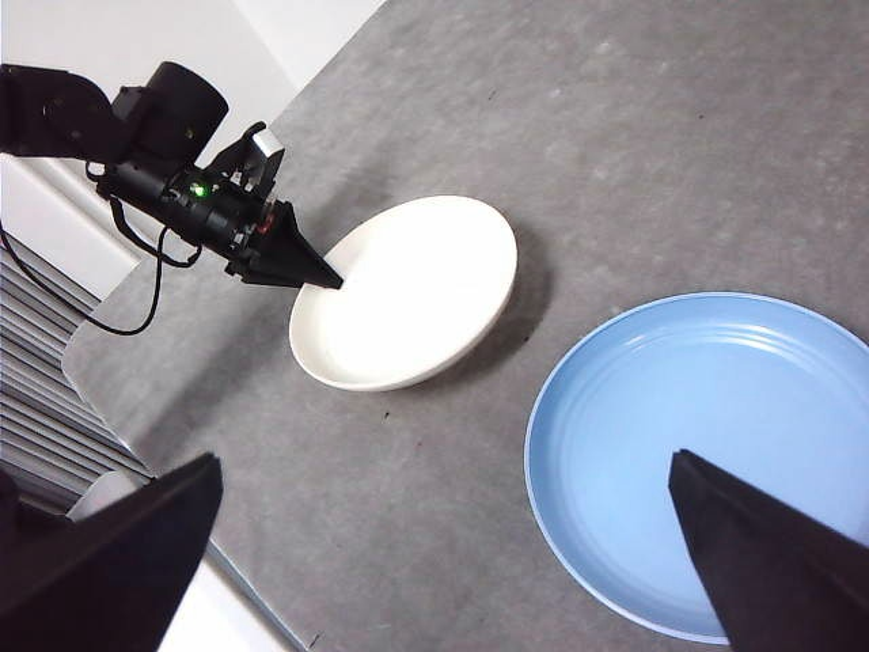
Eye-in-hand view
Camera distance of the white plate at (427, 270)? Answer: 51.2 centimeters
Is the blue plate at (750, 381) further left than the gripper is? Answer: no
Would the hand remain short of the blue plate at (750, 381) following a 10 centimeters forward move along its axis? Answer: yes
how far left or right do the fingers have to go to be in line with the white plate at (427, 270) Answer: left 1.5 centimeters
